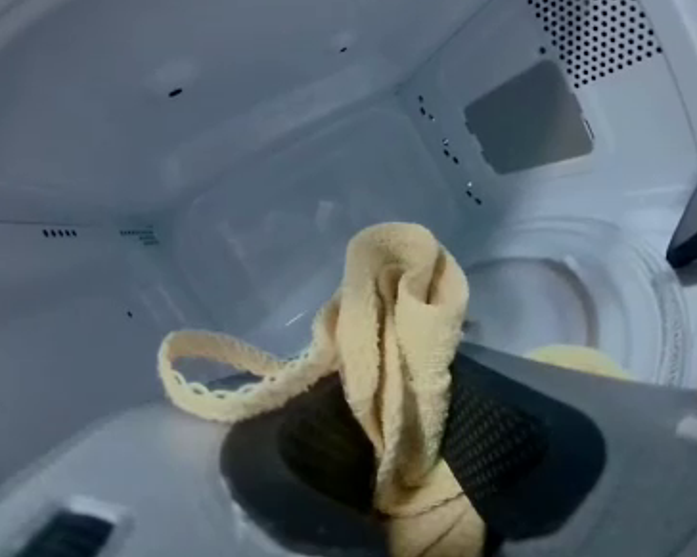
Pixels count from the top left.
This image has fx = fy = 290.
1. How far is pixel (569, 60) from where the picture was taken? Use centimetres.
10.7 centimetres
